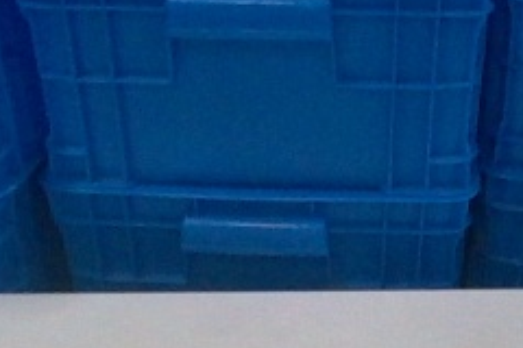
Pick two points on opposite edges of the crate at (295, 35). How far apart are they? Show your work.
Real size ≈ 29.0 cm
Endpoints: (32, 33), (481, 37)
Apparent size = sqrt((481 - 32)^2 + (37 - 33)^2) = 449 px
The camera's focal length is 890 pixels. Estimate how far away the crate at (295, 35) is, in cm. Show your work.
Distance from the camera = focal length * real size / apparent size = 890 * 29.0 / 449 = 57.5 cm
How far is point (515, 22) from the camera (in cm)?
60.2
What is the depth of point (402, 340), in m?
0.56
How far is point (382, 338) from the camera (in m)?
0.56
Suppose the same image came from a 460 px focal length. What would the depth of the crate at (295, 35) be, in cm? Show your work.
Distance from the camera = focal length * real size / apparent size = 460 * 29.0 / 449 = 29.7 cm
